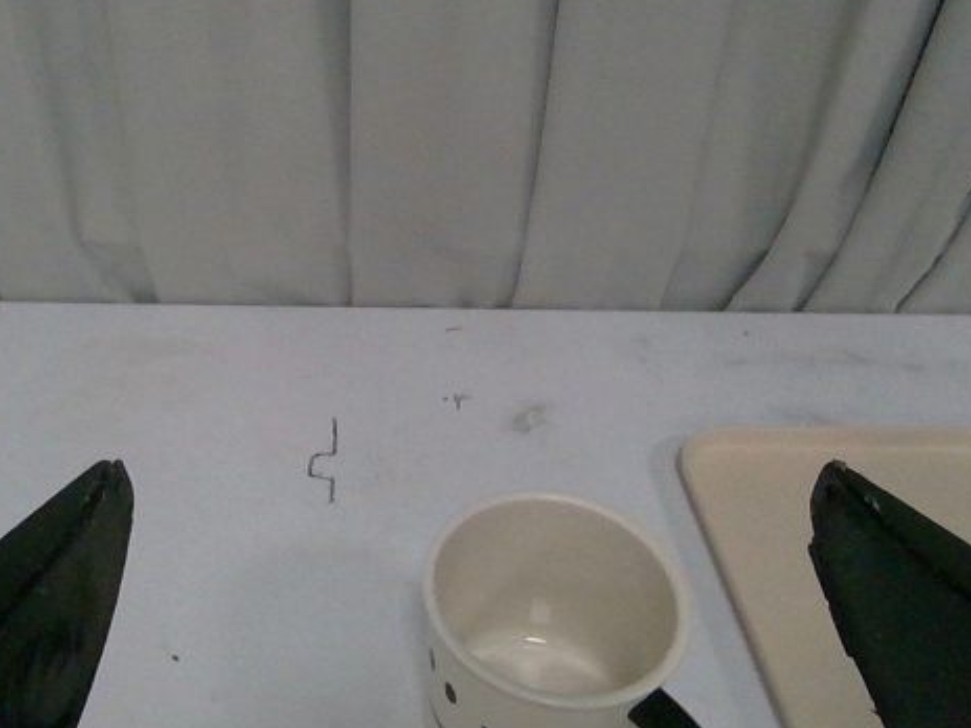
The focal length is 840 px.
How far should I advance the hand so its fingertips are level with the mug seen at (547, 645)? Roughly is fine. 17 cm ahead.
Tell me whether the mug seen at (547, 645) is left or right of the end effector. Right, no doubt.
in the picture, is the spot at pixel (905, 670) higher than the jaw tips No.
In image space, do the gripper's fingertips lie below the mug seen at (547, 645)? No.
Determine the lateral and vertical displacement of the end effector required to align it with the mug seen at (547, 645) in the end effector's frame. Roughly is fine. Move 7 cm right and 26 cm down.
